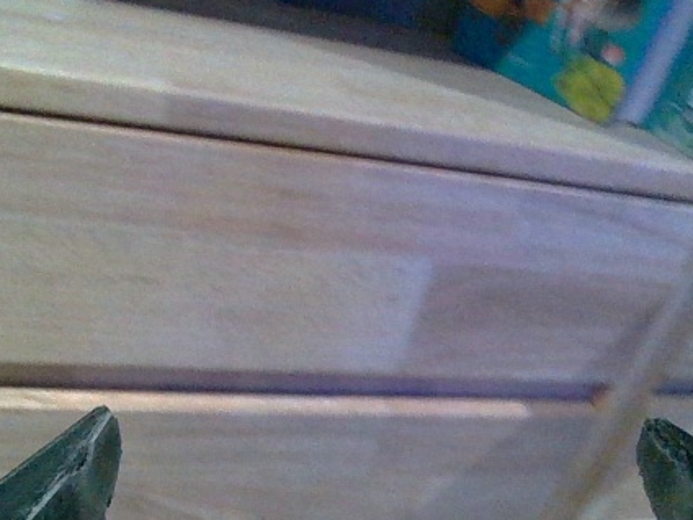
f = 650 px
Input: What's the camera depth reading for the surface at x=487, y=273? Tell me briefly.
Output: 36.1 centimetres, roughly.
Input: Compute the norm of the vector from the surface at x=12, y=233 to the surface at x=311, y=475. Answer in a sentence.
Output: That's roughly 23.6 centimetres.
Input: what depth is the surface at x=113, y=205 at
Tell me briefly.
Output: Close to 29.0 centimetres.
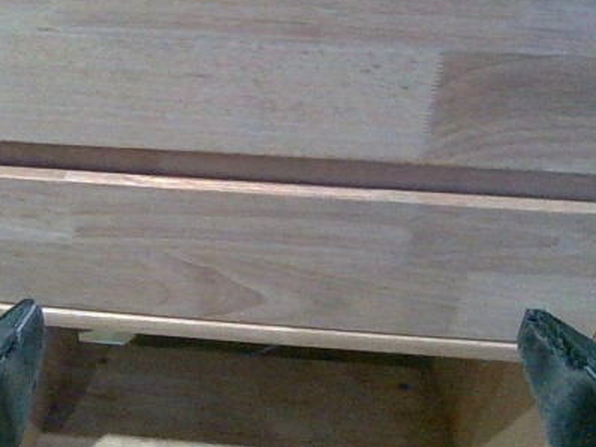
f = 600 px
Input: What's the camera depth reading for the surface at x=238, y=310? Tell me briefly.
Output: 48.5 centimetres, roughly.
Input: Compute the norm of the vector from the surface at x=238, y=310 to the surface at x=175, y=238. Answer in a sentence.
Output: That's roughly 8.4 centimetres.
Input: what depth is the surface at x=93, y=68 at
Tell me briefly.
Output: Close to 36.8 centimetres.
